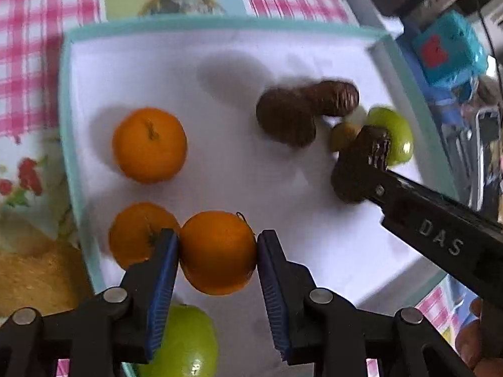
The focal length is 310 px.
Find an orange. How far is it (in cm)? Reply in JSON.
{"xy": [148, 143], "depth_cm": 14.0}
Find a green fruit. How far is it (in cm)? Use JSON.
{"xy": [179, 374], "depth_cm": 10.6}
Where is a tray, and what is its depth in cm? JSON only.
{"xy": [207, 71], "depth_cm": 19.9}
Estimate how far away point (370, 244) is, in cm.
19.8
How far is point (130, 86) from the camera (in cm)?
17.9
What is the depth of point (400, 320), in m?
0.062
